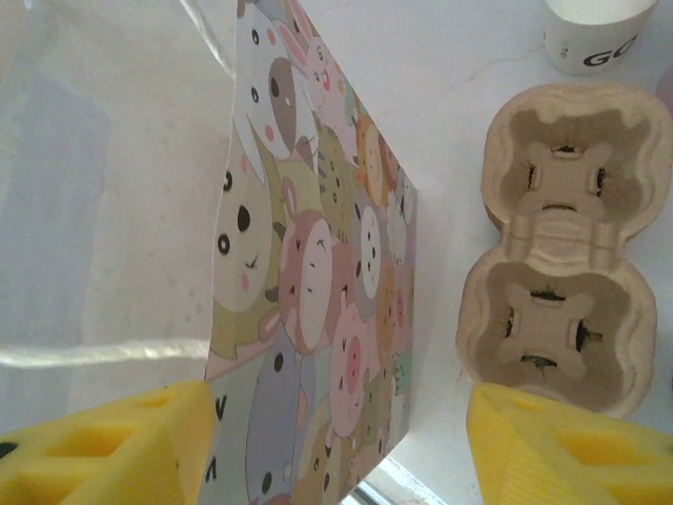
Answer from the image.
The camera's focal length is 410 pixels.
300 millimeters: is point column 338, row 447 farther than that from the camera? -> no
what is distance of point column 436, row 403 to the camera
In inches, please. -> 13.0 inches
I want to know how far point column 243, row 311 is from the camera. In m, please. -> 0.115 meters
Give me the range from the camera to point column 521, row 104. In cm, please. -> 28.0 centimeters
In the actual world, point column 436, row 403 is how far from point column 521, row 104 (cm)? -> 23.2 centimeters
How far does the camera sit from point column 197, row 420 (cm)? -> 8.4 centimeters
